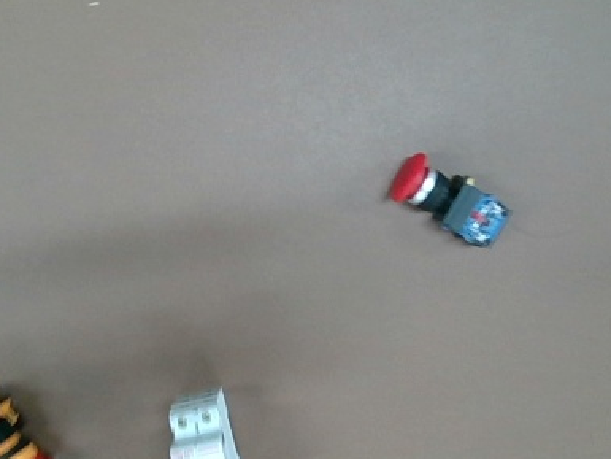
Query: Between pixel (15, 277) and pixel (473, 105), what's the distance? Give it in cm.
Result: The distance is about 35.6 centimetres.
Query: So how far is pixel (524, 219) from pixel (481, 150)? Give it in cm.
Result: Approximately 6.2 centimetres.
Query: Distance of pixel (473, 105) from the lens? Give it in cm.
Result: Roughly 44.9 centimetres.
Query: i need the depth for pixel (208, 61)
Give it in cm.
Result: Maybe 43.5 centimetres.
Query: Calculate the distance from pixel (208, 61) to pixel (126, 129). Give it in cm.
Result: Close to 7.5 centimetres.
Query: For this image, determine the depth of pixel (15, 277). Give it in cm.
Result: It's roughly 44.3 centimetres from the lens.
Query: Checking: how far is pixel (408, 30) from my camera right now? Give it in cm.
Result: Looks like 44.1 centimetres.
Query: Distance of pixel (481, 150) from the lens? Give it in cm.
Result: Estimated at 45.3 centimetres.
